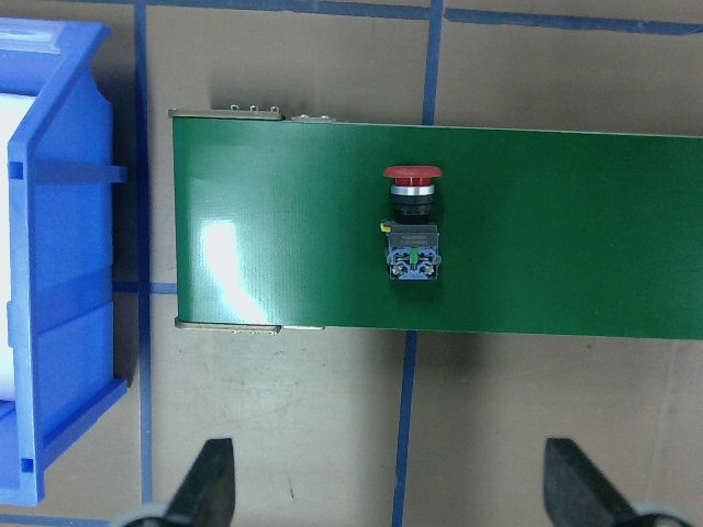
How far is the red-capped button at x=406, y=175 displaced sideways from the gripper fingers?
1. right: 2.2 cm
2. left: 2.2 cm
1.
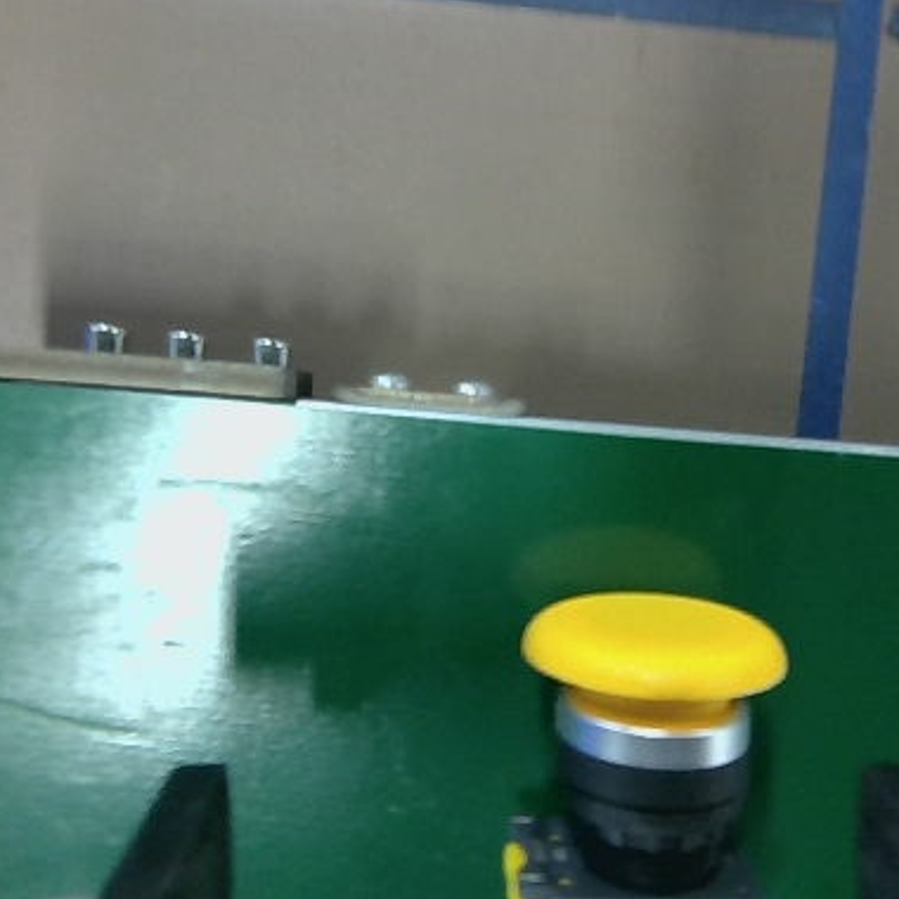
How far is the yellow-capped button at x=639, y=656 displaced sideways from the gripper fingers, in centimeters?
right: 1.5 cm
